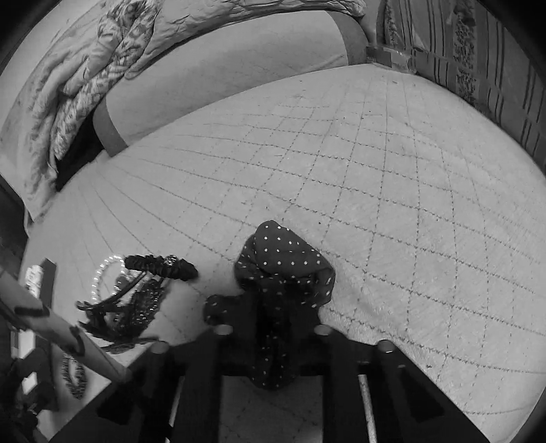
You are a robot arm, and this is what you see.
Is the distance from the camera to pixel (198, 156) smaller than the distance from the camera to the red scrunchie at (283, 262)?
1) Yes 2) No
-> 2
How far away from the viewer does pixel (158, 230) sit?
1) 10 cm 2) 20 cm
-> 2
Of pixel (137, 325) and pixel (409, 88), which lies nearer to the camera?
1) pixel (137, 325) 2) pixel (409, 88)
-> 1
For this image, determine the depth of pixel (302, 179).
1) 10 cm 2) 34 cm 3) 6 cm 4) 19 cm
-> 4
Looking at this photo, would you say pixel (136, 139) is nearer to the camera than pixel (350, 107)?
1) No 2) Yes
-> 1
